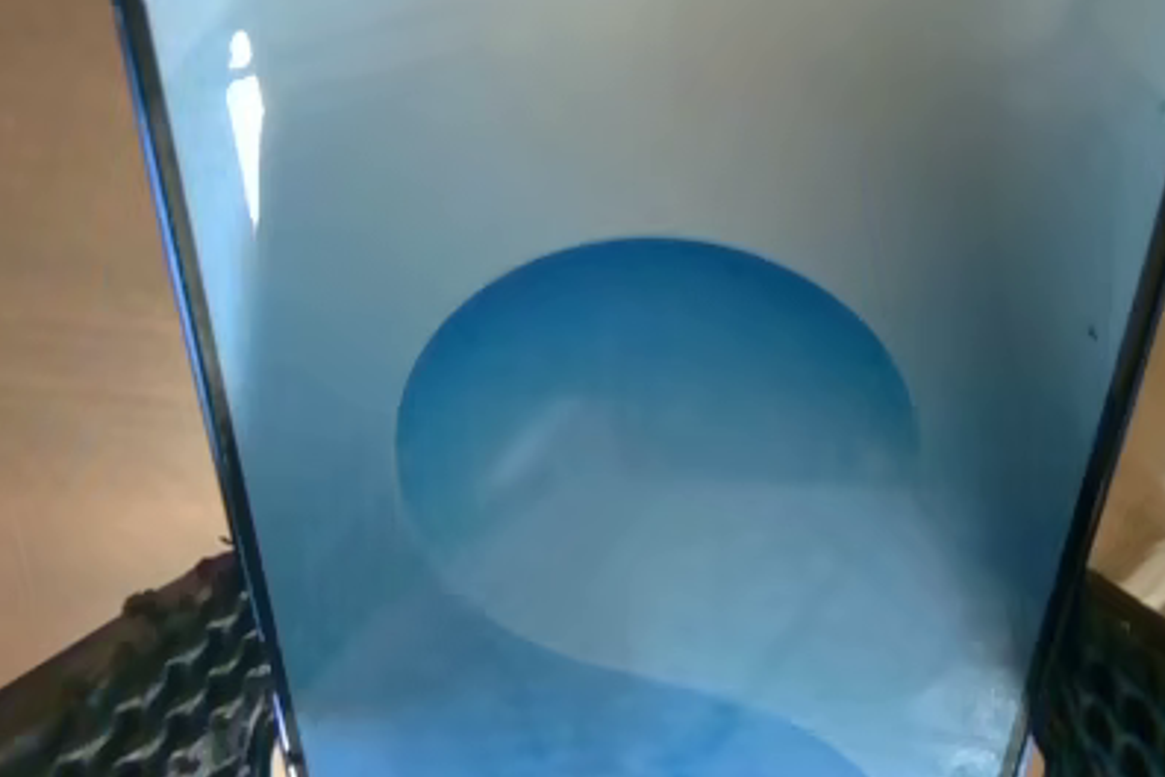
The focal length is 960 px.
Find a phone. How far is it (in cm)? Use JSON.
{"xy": [678, 128], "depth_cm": 6.9}
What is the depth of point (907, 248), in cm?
7.3
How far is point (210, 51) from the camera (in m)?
0.065
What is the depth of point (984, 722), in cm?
9.3
